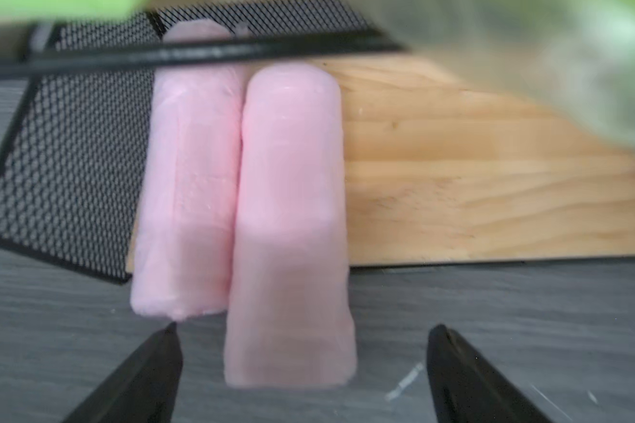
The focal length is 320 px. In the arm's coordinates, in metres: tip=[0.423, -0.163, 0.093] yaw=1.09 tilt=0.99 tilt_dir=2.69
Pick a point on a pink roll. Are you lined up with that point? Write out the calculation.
Pink roll: pixel (290, 345)
Where the gripper would land if lowered vertically: (301, 352)
Error right in the image ≈ -0.003 m
Error up in the image ≈ 0.002 m
Image right, in the arm's axes = (cos(yaw), sin(yaw)) = (cos(1.09), sin(1.09)) = (0.462, 0.887)
Image up, in the arm's axes = (-sin(yaw), cos(yaw)) = (-0.887, 0.462)
Move = error right × image right + error up × image up = -0.003 × (0.462, 0.887) + 0.002 × (-0.887, 0.462) = (-0.003, -0.002) m
Goal = tip + move = (0.423, -0.163) + (-0.003, -0.002) = (0.420, -0.165) m
Distance to move = √((-0.003)² + (-0.002)²) = 0.004 m
Lined up (within 0.02 m)? 0.004 < 0.02, so yes
